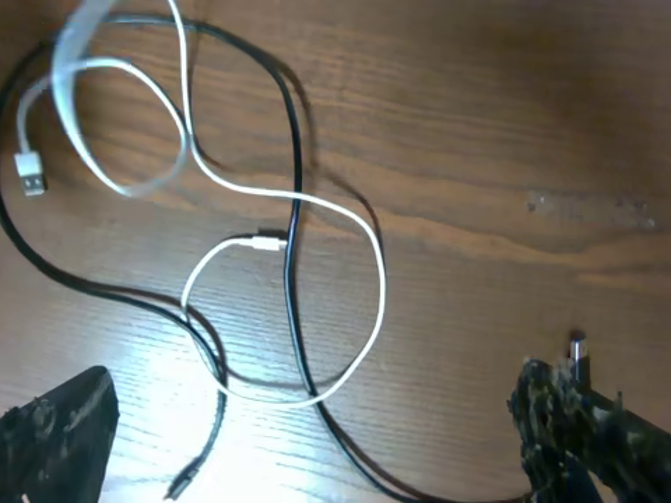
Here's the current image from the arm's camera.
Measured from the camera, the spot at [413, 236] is 294 mm away.
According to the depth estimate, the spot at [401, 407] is 304 mm from the camera.
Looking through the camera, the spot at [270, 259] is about 292 mm away.
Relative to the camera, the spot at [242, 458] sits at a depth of 304 mm.
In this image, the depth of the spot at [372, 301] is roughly 297 mm.
